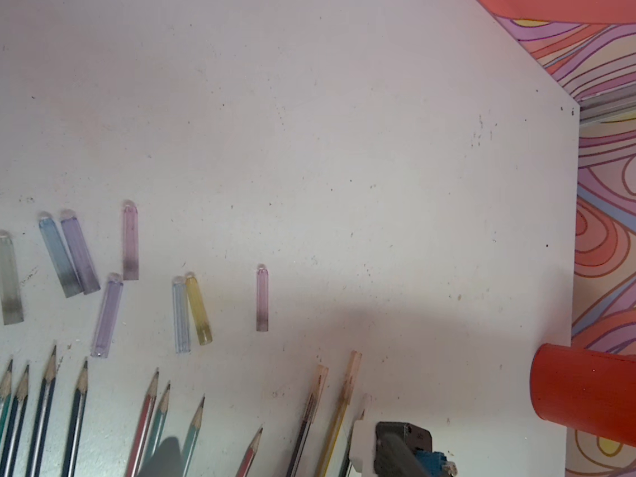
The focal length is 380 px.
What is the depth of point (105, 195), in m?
0.253
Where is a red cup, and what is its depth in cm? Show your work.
Location: (633, 400)
Endpoints: (606, 438), (632, 356)
Apparent size = √((632 − 606)² + (438 − 356)²) = 86 px
Actual size ≈ 10.1 cm
Distance from the camera = focal length × actual size / apparent size = 380 × 10.1 / 86 = 44.6 cm
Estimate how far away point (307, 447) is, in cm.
33.0
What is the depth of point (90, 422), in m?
0.242
